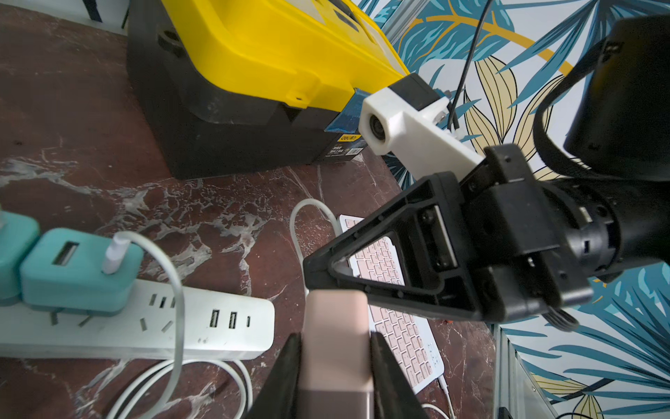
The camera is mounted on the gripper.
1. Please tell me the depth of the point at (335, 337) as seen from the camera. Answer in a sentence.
From the lens, the point at (335, 337) is about 9 cm away.
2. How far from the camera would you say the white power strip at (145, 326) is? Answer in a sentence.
The distance between the camera and the white power strip at (145, 326) comes out to 15 cm.
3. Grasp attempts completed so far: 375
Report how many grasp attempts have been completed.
375 grasp attempts have been completed so far.
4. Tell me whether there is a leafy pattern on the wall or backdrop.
Yes, there is.
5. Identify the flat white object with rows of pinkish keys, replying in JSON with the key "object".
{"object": "keyboard"}
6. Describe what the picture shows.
A pale pink block is held between dark gripper fingers above a dark red marbled surface, with a black robot arm, a yellow and black case, a keyboard and a power strip around it.
